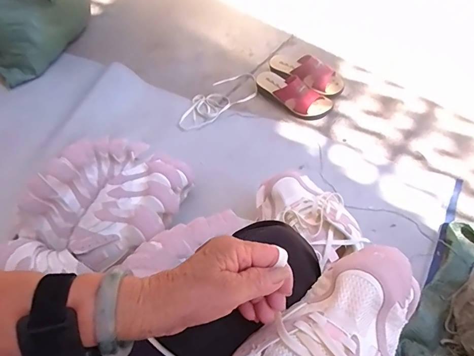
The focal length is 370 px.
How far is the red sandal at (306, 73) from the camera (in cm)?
104.3
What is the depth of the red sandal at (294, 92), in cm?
101.2
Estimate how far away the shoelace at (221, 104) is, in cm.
106.2
